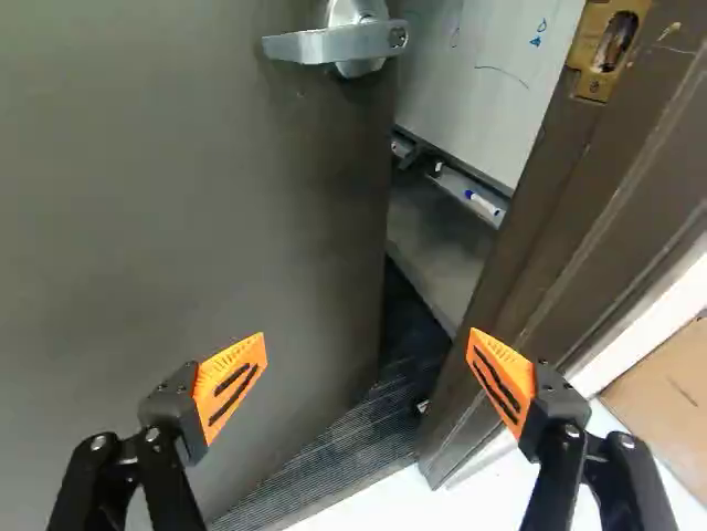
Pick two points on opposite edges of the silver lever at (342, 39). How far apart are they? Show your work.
Actual size: about 14.1 cm
Edges: (262, 39), (408, 39)
Size in pixels = 408 - 262 = 146 px
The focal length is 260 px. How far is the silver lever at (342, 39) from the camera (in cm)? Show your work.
Depth = focal length * actual size / size in pixels = 260 * 14.1 / 146 = 25.1 cm
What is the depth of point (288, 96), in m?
0.290
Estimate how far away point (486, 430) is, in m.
0.440
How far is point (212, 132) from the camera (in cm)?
26.1
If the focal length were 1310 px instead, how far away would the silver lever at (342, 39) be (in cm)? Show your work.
Depth = focal length * actual size / size in pixels = 1310 * 14.1 / 146 = 126.5 cm
